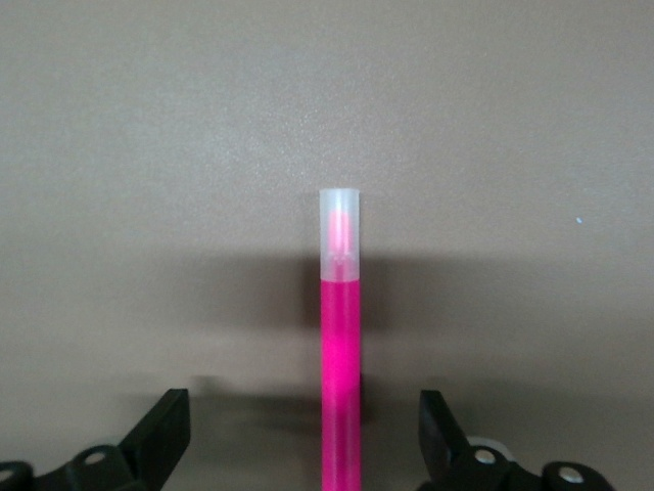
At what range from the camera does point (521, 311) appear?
163 millimetres

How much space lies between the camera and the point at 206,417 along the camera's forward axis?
166 mm

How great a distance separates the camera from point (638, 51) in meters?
0.154

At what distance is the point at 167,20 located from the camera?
0.495 ft

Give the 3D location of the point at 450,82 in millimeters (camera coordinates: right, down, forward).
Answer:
(47, -65, 154)

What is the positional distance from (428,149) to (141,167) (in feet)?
0.373

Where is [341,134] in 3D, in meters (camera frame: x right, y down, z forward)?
(0.005, -0.045, 0.156)

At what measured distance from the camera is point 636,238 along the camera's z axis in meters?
0.161

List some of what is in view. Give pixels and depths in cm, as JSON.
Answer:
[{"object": "pink marker", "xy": [340, 348], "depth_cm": 15.2}]

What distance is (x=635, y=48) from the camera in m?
0.153

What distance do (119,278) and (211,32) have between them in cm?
10.4

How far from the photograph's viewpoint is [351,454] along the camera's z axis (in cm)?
15.6

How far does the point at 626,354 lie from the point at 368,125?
0.473ft

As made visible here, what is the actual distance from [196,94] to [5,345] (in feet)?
0.424

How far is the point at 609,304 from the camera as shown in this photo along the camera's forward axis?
16.3cm
